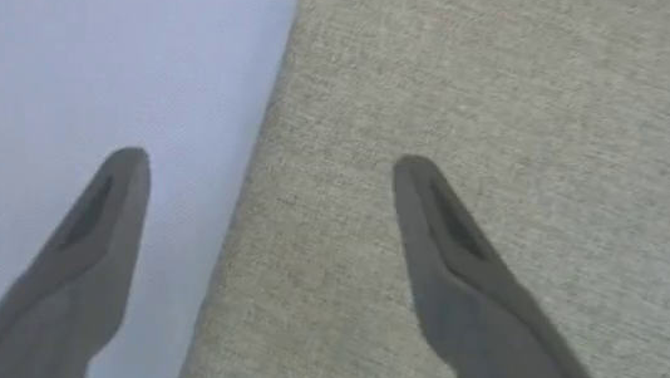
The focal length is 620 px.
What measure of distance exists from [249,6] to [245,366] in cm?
10.1

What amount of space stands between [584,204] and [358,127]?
0.062m

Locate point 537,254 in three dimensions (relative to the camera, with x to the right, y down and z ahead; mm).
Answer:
(53, 17, 176)

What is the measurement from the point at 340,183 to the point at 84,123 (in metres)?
0.074

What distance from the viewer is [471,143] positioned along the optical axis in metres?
0.175

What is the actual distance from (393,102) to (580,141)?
5.0 cm

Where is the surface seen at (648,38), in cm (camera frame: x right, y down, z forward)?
(8.4, -4.1, 17.6)

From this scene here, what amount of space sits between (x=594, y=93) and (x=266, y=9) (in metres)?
0.092

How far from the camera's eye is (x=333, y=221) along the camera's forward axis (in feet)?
0.575

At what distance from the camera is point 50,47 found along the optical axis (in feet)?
0.543

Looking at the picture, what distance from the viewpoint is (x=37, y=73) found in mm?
166

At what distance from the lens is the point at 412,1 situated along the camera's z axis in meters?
0.174

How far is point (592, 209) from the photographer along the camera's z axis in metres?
0.176

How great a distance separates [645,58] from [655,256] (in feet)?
0.173

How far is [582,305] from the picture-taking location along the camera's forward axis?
17.8 cm

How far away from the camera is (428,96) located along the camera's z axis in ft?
0.572

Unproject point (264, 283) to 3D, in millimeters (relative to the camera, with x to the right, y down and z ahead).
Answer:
(-20, 26, 177)

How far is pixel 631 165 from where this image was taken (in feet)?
0.579
